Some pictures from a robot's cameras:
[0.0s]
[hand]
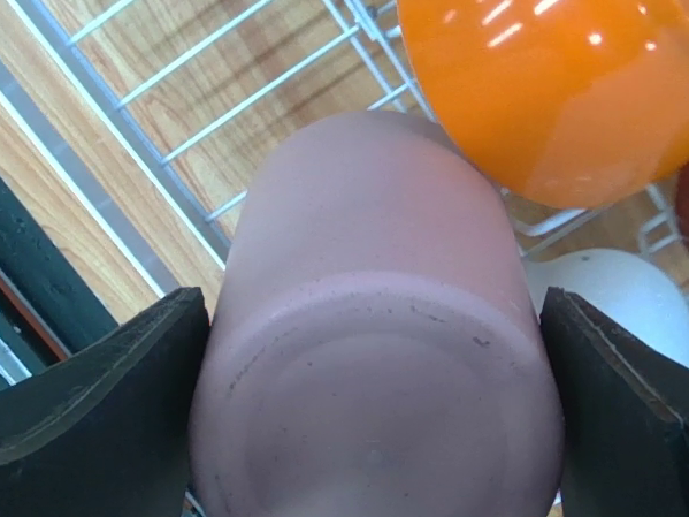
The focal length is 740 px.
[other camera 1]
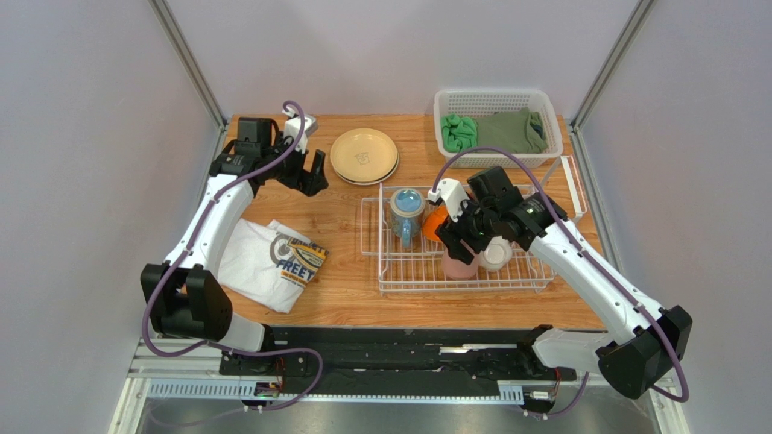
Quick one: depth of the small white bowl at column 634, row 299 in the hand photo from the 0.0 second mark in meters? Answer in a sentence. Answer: The distance from the camera to the small white bowl at column 634, row 299 in the hand photo from the 0.0 second mark is 0.226 m.
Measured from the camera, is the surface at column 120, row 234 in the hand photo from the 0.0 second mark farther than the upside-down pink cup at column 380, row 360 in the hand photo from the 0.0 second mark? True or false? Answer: true
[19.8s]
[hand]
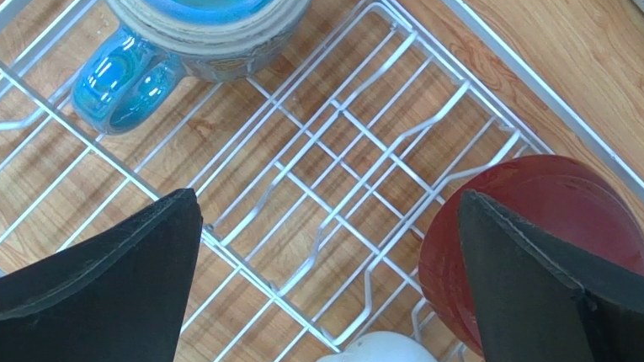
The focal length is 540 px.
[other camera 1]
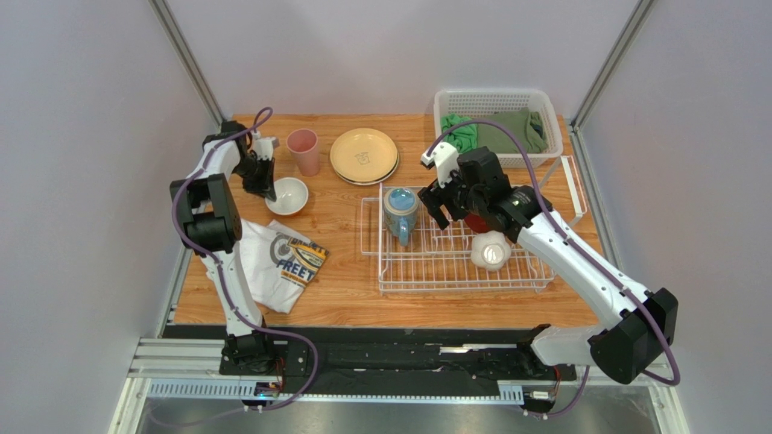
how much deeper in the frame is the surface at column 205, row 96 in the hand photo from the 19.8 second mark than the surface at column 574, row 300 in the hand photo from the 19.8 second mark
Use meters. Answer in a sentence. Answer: The depth of the surface at column 205, row 96 in the hand photo from the 19.8 second mark minus the depth of the surface at column 574, row 300 in the hand photo from the 19.8 second mark comes out to 0.266 m.
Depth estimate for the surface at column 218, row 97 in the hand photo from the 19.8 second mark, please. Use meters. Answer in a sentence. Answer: The image puts the surface at column 218, row 97 in the hand photo from the 19.8 second mark at a depth of 0.346 m.
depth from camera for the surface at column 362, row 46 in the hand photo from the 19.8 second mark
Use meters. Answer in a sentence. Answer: The surface at column 362, row 46 in the hand photo from the 19.8 second mark has a depth from the camera of 0.355 m.
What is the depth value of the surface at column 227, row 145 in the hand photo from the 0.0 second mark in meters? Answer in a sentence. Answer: The depth at the surface at column 227, row 145 in the hand photo from the 0.0 second mark is 0.316 m.
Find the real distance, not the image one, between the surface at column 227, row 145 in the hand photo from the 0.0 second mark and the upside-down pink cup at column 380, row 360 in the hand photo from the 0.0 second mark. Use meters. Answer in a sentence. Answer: The surface at column 227, row 145 in the hand photo from the 0.0 second mark and the upside-down pink cup at column 380, row 360 in the hand photo from the 0.0 second mark sit about 0.221 m from each other.
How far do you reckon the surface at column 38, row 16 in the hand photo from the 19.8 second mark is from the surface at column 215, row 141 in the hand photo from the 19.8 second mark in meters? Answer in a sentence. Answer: The surface at column 38, row 16 in the hand photo from the 19.8 second mark and the surface at column 215, row 141 in the hand photo from the 19.8 second mark sit about 0.132 m from each other.
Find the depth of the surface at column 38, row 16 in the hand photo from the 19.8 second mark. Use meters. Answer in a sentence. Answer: The estimated depth of the surface at column 38, row 16 in the hand photo from the 19.8 second mark from the camera is 0.328 m.
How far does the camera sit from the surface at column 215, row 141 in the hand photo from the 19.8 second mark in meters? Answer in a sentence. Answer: Along the camera's viewing axis, the surface at column 215, row 141 in the hand photo from the 19.8 second mark is 0.348 m out.
